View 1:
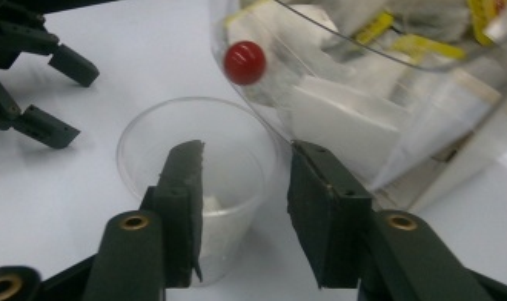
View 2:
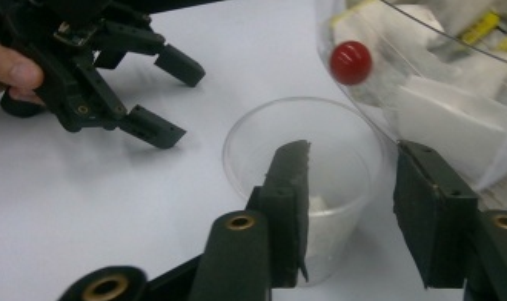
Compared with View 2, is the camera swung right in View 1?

Yes

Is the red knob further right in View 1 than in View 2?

No

